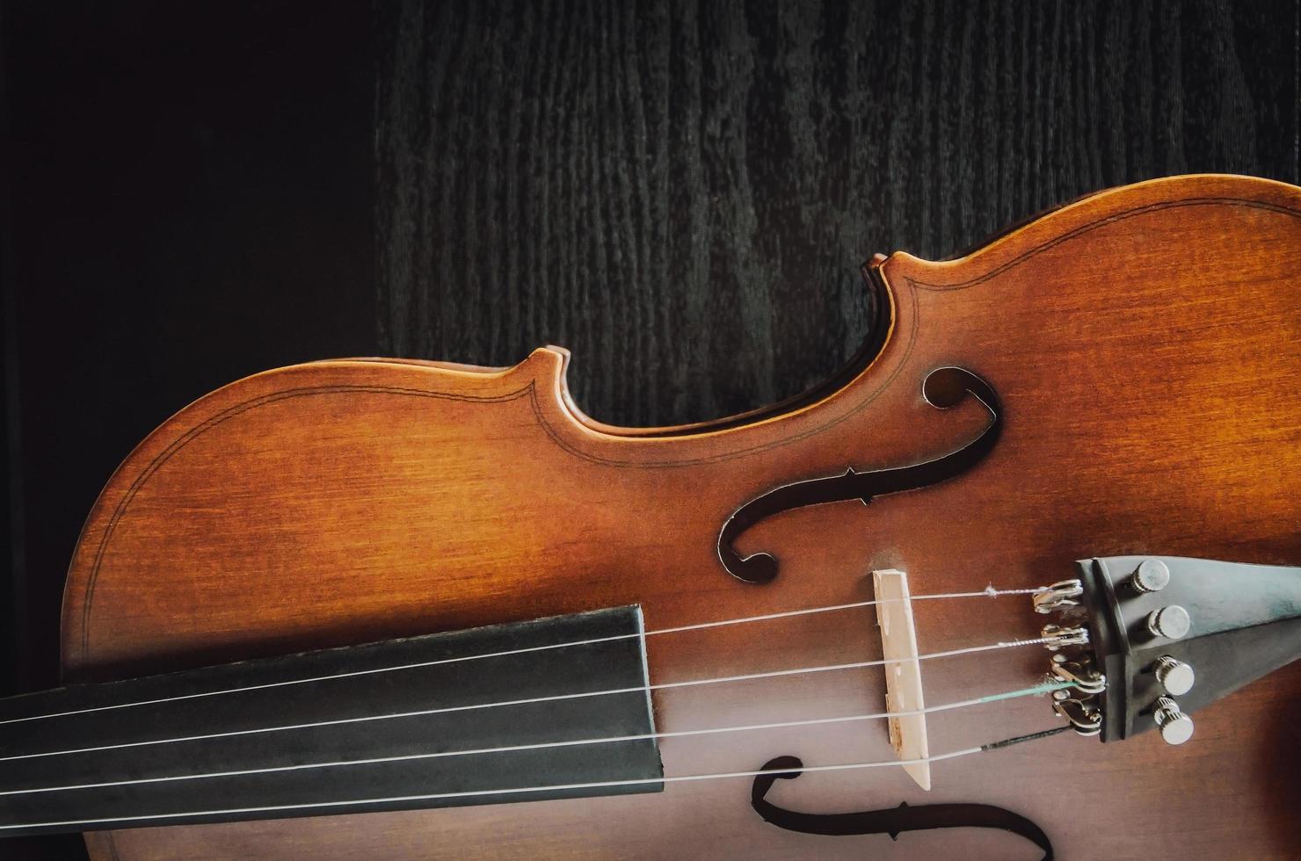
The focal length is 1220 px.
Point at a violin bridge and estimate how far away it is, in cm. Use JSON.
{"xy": [903, 673], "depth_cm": 24.2}
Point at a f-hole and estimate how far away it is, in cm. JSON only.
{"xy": [867, 481], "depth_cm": 24.6}
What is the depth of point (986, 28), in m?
0.310
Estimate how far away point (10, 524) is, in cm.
32.9
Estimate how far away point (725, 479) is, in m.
0.247
